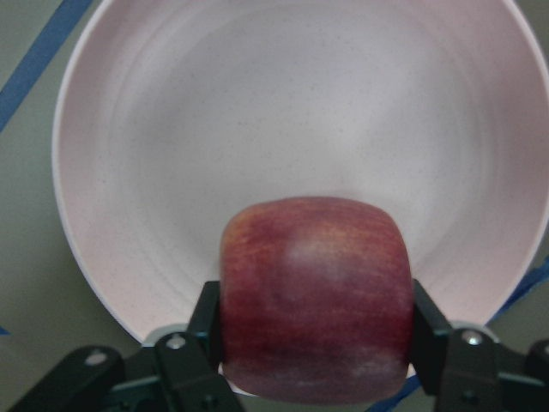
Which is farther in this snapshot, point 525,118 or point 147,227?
point 147,227

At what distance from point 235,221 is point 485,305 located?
113mm

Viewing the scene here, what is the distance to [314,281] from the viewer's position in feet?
0.393

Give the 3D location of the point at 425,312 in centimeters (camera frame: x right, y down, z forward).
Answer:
(4.5, 3.4, 12.5)

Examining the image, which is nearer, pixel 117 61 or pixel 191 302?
pixel 117 61

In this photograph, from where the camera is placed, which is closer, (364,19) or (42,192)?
(364,19)

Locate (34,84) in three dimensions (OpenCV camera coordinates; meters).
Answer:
(-0.110, -0.053, 0.178)

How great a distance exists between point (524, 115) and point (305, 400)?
132 millimetres

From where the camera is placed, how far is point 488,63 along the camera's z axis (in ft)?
0.505

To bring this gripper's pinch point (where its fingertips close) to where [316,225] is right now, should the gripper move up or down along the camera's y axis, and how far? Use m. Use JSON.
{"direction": "up", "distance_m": 0.032}

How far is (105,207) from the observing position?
0.575 ft

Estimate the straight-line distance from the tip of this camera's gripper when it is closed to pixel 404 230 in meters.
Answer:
0.059

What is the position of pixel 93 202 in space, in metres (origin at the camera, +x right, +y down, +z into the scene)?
(-0.080, -0.001, 0.172)

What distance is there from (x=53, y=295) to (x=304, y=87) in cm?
16.1

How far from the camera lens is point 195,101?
0.172 m

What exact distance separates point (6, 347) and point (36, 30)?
161mm

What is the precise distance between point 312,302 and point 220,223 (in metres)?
0.080

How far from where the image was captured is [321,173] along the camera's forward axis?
0.592 ft

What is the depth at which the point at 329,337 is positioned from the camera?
4.66 inches

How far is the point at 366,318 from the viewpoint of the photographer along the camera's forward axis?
0.390 ft

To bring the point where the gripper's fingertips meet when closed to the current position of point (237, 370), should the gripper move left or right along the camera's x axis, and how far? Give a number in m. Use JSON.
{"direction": "left", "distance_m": 0.026}

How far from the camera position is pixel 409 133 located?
0.174 m

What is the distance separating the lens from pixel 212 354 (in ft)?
0.404

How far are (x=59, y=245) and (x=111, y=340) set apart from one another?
0.056m

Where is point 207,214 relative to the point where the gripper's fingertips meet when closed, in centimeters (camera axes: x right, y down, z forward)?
(-4.6, -3.4, 2.6)
